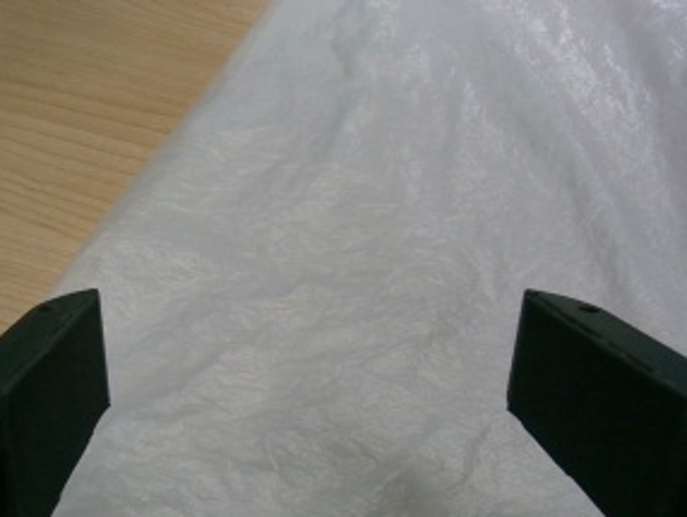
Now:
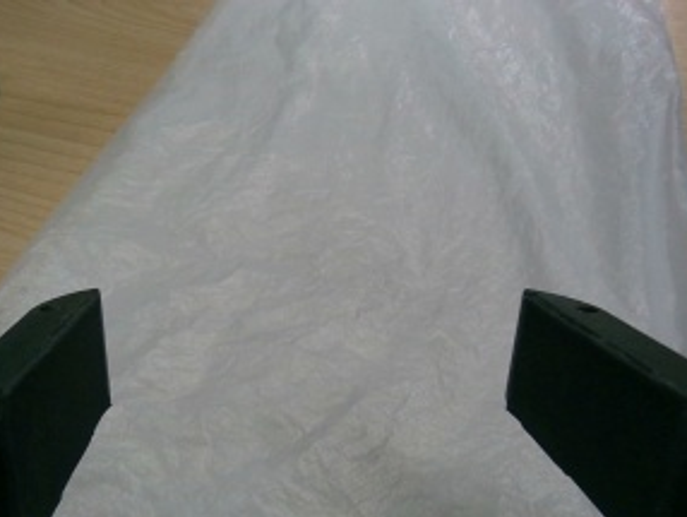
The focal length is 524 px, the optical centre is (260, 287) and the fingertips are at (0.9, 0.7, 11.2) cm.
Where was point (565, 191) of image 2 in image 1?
[650, 218]
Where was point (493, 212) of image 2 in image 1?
[571, 237]
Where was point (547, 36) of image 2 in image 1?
[621, 52]
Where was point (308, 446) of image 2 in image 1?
[379, 475]
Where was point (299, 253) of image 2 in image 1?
[365, 270]
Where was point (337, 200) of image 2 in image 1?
[405, 216]
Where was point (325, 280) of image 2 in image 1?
[394, 300]
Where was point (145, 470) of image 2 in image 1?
[205, 492]
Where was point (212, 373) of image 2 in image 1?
[275, 393]
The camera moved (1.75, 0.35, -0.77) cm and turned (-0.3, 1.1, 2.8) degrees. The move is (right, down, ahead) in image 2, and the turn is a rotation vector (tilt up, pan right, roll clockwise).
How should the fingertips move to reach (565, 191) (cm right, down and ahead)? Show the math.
Same point in image 1: (650, 218)
Lens distortion: small
With the camera's turn undone = (650, 218) rotated by (0.3, -1.1, -2.8) degrees = (631, 198)
Shift in x = 631 - 565 = 66 px
Pixels from centre = 631 - 260 = 371 px
Depth = (focal length × move right - pixels from centre × move ahead) / shift = (524 × 1.75 - 371 × (-0.77)) / 66 = (917 - (-285.67)) / 66 = 1202.67 / 66 = 18.2 cm
Right of the camera = (x - centre x) × depth / focal length = (565 - 260) × 18.2 / 524 = 10.6 cm
Down from the camera = (y - centre y) × depth / focal length = (191 - 287) × 18.2 / 524 = -3.3 cm
From the fingertips = (right, down, depth) - fingertips = (10.6, -3.3, 18.2) - (0.9, 0.7, 11.2) = (9.7, -4.0, 7.0) cm
Between the fingers? no
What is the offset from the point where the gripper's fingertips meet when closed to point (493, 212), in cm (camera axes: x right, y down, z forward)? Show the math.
Same point in image 1: (571, 237)
Lens distortion: small
With the camera's turn undone = (571, 237) rotated by (0.3, -1.1, -2.8) degrees = (555, 220)
Shift in x = 555 - 493 = 62 px
Pixels from centre = 555 - 260 = 295 px
Depth = (focal length × move right - pixels from centre × move ahead) / shift = (524 × 1.75 - 295 × (-0.77)) / 62 = (917 - (-227.15)) / 62 = 1144.15 / 62 = 18.5 cm
Right of the camera = (x - centre x) × depth / focal length = (493 - 260) × 18.5 / 524 = 8.2 cm
Down from the camera = (y - centre y) × depth / focal length = (212 - 287) × 18.5 / 524 = -2.6 cm
From the fingertips = (right, down, depth) - fingertips = (8.2, -2.6, 18.5) - (0.9, 0.7, 11.2) = (7.3, -3.3, 7.3) cm
Between the fingers? no
